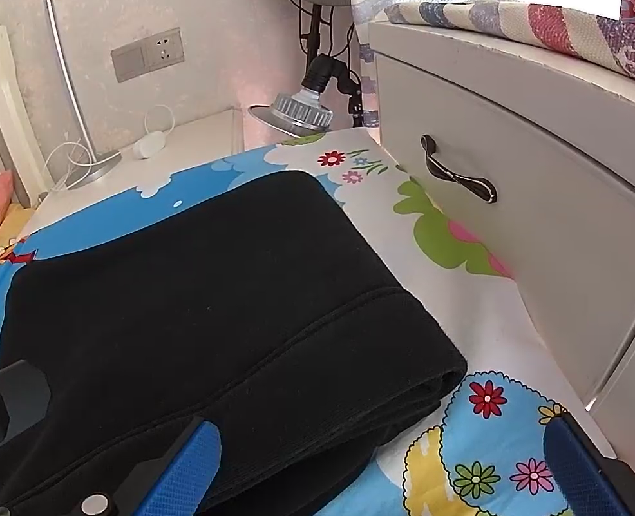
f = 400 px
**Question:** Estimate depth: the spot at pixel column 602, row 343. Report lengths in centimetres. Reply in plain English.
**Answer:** The estimated depth of the spot at pixel column 602, row 343 from the camera is 17.5 centimetres.

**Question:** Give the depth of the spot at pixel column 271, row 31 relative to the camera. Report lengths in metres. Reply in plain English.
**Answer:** Measured from the camera, the spot at pixel column 271, row 31 is 0.841 metres away.

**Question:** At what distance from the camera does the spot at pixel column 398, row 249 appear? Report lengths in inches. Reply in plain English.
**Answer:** The depth of the spot at pixel column 398, row 249 is 13.1 inches.

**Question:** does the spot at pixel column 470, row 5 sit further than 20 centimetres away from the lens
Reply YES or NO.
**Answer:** YES

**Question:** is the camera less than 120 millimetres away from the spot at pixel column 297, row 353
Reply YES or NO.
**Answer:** NO

